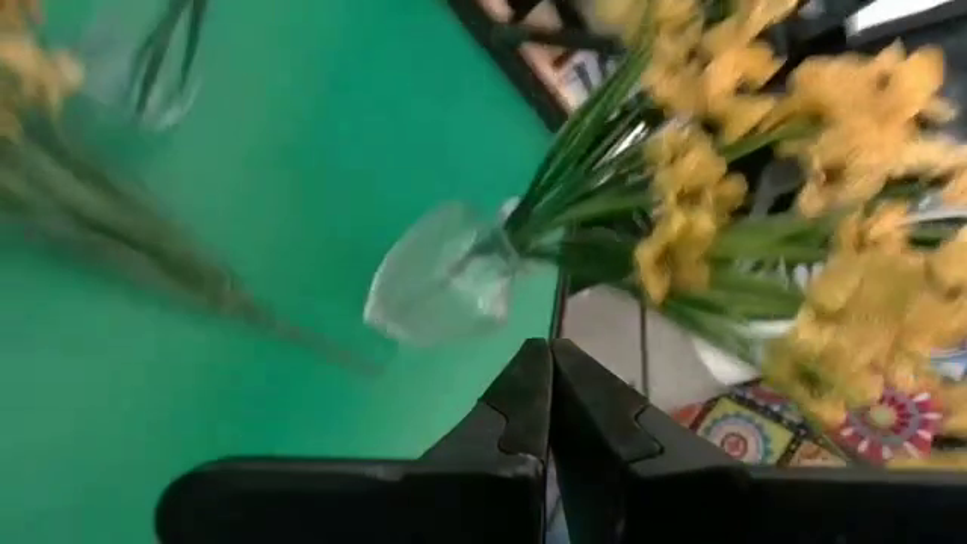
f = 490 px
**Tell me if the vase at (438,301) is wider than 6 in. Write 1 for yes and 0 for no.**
0

